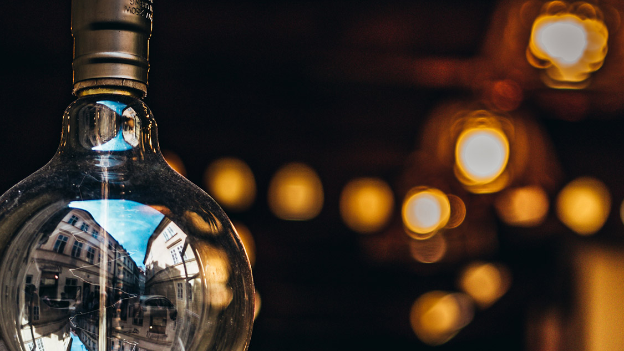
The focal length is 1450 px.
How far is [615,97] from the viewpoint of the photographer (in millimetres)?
4067

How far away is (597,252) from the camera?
414 inches

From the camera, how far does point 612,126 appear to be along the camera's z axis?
7.78 meters

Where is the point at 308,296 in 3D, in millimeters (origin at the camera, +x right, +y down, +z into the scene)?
(-39, 1244, 14925)

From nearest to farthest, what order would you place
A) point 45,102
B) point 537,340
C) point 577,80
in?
point 577,80
point 45,102
point 537,340

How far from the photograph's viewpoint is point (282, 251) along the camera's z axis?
12302mm

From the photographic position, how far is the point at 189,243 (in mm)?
786

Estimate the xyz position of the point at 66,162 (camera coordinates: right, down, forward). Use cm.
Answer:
(-14, -1, 82)

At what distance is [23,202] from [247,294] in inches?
5.3

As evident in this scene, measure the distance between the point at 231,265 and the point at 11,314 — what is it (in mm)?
120

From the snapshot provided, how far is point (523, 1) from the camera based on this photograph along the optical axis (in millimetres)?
4004

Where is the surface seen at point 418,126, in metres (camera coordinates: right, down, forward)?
(0.59, -0.27, 8.00)

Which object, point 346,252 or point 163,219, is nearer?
point 163,219

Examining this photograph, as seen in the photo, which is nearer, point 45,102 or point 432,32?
point 432,32

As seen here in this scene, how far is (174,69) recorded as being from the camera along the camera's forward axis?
6.99 m

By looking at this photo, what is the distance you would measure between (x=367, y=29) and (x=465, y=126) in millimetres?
1614

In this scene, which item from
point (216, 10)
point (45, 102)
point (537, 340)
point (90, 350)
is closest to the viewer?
point (90, 350)

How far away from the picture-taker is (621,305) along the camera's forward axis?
10.4m

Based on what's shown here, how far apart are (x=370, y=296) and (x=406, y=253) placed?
338 inches

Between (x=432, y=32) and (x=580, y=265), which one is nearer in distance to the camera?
(x=432, y=32)

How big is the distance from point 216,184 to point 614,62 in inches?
210

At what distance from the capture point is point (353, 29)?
238 inches

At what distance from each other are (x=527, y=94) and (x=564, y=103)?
13 cm
